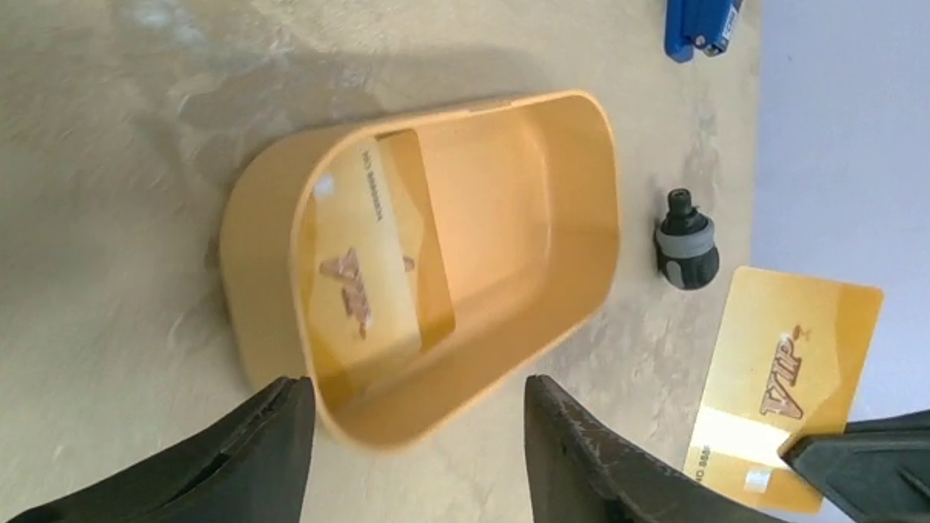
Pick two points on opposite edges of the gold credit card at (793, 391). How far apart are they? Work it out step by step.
Physical size ≈ 4.9 cm
Edge pixels: (710, 369), (851, 407)
Apparent size = √((851 - 710)² + (407 - 369)²) = 146 px
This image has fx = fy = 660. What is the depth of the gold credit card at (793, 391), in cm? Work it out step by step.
Depth = focal length × physical size / apparent size = 660 × 4.9 / 146 = 22.2 cm
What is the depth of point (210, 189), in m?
0.199
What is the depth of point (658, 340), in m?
0.475
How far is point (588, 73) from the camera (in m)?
0.366
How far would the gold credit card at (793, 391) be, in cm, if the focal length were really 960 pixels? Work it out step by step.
Depth = focal length × physical size / apparent size = 960 × 4.9 / 146 = 32.2 cm
